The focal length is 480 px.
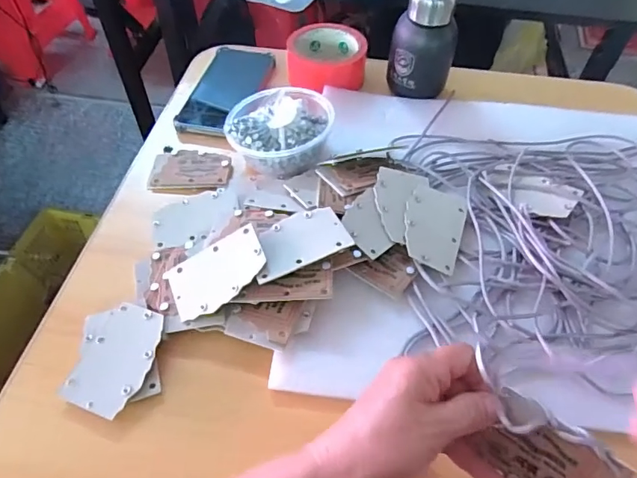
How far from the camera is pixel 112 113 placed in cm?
169.4

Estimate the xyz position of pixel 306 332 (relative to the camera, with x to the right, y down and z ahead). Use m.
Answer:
(-0.009, 0.076, 0.391)

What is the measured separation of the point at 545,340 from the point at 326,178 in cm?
23.8

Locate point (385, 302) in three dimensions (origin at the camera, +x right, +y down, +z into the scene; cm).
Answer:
(5.6, 5.3, 40.7)

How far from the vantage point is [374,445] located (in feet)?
0.897

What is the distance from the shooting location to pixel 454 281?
1.370ft

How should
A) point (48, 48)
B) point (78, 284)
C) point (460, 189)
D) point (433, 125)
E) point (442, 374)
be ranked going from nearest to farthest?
point (442, 374), point (78, 284), point (460, 189), point (433, 125), point (48, 48)

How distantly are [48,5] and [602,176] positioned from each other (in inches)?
81.18

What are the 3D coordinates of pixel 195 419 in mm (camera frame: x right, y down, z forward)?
(-92, 135, 362)

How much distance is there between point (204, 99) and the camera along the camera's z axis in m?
0.578

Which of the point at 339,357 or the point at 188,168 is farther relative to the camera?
the point at 188,168

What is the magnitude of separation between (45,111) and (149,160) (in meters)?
1.385

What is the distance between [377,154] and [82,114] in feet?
4.938

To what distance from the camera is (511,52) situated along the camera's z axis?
105.6 cm

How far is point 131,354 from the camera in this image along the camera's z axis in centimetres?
37.7

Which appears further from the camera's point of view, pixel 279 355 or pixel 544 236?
pixel 544 236

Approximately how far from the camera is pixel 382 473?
0.893 feet

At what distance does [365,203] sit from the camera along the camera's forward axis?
44.3 centimetres

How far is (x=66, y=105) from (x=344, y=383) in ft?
5.516

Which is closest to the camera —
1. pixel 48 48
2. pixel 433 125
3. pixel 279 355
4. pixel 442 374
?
pixel 442 374

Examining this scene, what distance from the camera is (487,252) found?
0.439 m

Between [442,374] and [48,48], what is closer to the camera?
[442,374]

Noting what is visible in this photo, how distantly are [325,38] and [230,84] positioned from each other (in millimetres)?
139
